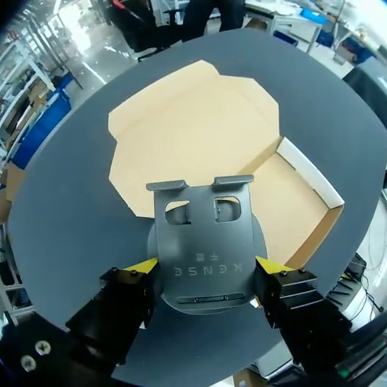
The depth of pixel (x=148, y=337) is 20.2 cm.
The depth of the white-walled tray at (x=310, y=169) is 21.4 cm.
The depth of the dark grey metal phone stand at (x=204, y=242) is 10.0 cm.
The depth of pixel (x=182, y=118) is 21.5 cm.
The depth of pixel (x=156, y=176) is 20.9 cm.
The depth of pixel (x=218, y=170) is 21.7 cm.
